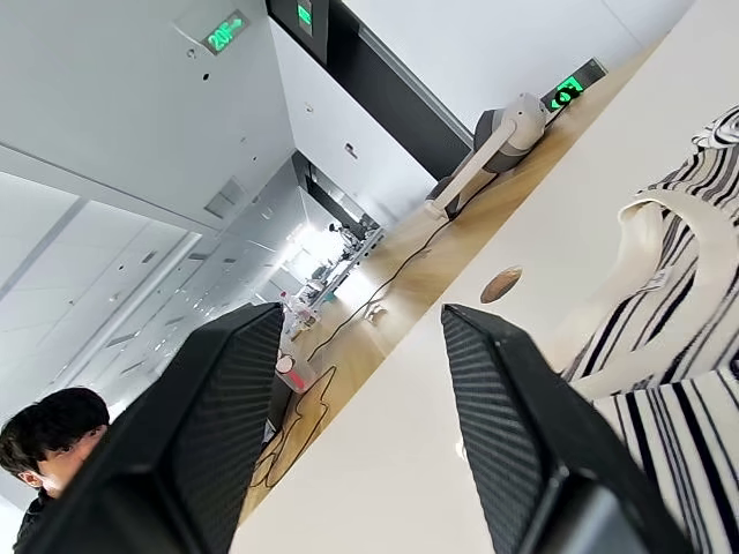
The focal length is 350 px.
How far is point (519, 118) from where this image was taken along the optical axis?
626 mm

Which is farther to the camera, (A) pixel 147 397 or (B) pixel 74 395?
(B) pixel 74 395

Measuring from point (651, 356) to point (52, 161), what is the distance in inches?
98.02

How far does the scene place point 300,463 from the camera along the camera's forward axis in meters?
0.46

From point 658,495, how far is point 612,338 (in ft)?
0.54

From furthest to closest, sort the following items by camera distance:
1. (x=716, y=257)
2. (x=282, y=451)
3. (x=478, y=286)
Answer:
(x=282, y=451), (x=478, y=286), (x=716, y=257)

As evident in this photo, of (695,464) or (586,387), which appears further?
(586,387)

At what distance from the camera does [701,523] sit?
4.23 inches

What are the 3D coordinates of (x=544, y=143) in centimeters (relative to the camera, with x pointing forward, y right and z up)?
(68.3, 33.8, 29.7)

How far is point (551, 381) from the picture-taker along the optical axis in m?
0.06

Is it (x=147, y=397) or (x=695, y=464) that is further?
(x=695, y=464)

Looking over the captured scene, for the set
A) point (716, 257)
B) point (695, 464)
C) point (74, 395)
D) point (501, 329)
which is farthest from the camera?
point (74, 395)

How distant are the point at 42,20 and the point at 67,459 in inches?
64.19

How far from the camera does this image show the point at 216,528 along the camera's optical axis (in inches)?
2.57

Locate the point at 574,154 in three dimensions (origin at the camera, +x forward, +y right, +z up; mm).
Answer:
(478, 278, 194)

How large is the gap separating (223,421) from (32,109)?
224.0cm

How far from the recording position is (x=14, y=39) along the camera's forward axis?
126.0cm

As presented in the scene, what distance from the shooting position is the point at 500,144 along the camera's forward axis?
2.136 ft

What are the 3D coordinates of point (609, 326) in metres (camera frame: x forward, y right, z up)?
(0.191, 0.130, -0.017)

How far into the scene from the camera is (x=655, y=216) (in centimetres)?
21.1

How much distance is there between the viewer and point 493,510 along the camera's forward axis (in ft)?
0.23

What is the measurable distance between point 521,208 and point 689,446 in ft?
1.37

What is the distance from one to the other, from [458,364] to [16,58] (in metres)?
2.10
